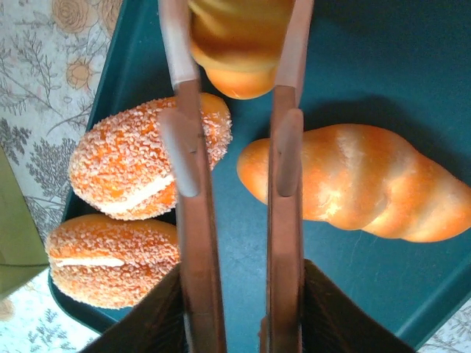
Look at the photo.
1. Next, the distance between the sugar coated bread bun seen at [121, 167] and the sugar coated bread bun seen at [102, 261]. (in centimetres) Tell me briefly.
Approximately 6.3 cm.
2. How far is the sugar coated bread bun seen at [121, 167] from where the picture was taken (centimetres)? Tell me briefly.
That's 14.6 cm.
